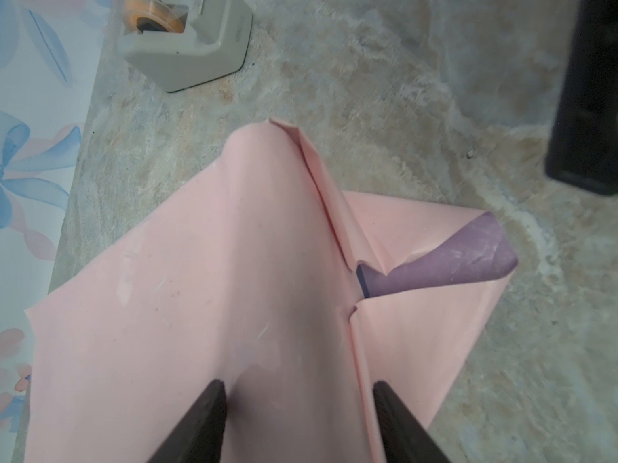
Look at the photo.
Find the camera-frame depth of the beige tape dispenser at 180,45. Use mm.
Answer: 221
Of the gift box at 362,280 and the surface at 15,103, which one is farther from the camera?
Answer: surface at 15,103
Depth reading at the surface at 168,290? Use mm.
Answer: 126
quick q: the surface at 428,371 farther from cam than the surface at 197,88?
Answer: no
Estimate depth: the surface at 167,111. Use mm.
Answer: 279
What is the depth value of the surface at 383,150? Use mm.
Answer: 159
